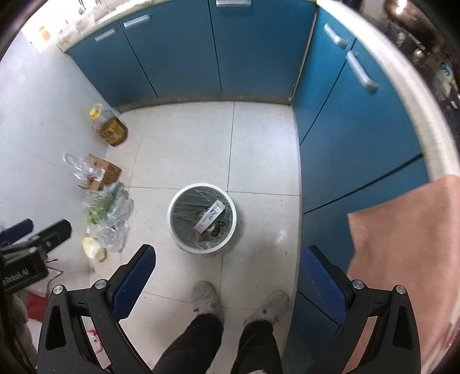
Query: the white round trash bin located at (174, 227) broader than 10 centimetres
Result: Yes
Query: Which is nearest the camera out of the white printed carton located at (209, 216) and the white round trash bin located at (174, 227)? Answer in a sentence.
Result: Of the white printed carton located at (209, 216) and the white round trash bin located at (174, 227), the shallower in depth is the white round trash bin.
